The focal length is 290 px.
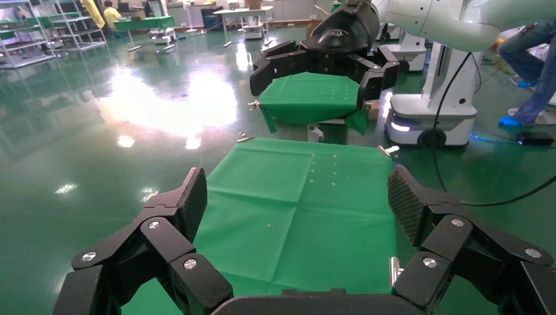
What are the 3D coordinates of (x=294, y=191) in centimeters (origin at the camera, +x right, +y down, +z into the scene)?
(5.0, 9.6, 90.4)

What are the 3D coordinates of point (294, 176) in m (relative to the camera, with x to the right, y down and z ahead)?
(0.054, 0.054, 0.970)

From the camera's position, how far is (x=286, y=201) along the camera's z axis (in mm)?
867

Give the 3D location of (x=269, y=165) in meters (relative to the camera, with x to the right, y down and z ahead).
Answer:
(-0.032, 0.014, 1.027)

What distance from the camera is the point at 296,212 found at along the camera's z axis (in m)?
0.82

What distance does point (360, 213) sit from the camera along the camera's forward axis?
0.83 metres

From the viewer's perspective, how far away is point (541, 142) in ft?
4.23

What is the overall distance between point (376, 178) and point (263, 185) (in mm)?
384

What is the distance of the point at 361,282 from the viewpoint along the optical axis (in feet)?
2.10

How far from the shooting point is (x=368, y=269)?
2.197 ft

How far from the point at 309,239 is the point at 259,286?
0.18m

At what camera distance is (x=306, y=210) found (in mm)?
832

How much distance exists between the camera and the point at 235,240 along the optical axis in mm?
734

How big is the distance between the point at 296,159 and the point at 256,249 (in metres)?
0.43

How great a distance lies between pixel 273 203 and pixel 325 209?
0.513 feet

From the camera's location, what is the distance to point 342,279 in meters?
0.64

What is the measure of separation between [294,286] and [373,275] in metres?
0.19

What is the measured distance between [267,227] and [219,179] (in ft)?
0.87
